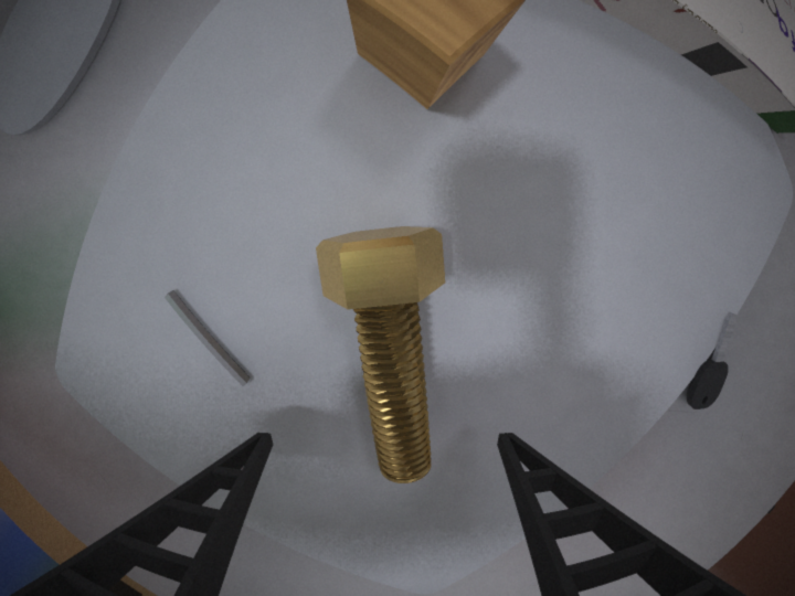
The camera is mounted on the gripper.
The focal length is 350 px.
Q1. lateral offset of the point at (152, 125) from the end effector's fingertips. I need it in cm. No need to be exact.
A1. left: 7 cm

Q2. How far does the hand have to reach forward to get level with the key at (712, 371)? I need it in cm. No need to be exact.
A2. 2 cm

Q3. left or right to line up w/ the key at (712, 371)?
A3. right

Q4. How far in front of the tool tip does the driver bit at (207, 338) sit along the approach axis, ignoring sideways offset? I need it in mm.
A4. 14 mm

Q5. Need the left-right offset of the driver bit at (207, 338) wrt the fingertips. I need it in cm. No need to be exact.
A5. left: 5 cm

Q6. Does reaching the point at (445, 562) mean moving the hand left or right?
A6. right

